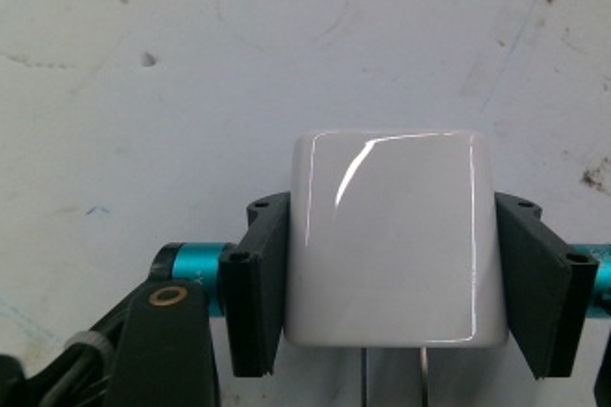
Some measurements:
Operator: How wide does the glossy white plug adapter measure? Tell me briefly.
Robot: 4.0cm, roughly.
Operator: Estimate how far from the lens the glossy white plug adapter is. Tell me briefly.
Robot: 7.7cm, roughly.
